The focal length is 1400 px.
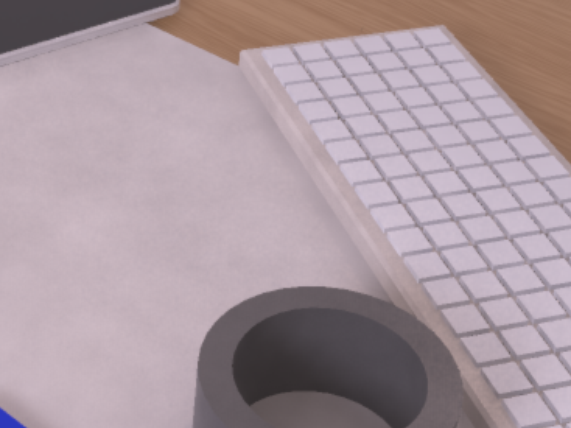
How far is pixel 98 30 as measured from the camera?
0.821 m

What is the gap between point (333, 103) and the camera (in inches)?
29.98

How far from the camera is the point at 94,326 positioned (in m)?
0.626

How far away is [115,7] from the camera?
84.0cm

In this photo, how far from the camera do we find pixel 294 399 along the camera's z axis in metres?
0.604

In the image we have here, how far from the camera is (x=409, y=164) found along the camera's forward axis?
0.722 metres

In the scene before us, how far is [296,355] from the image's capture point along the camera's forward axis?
594 millimetres

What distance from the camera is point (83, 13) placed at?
0.831m
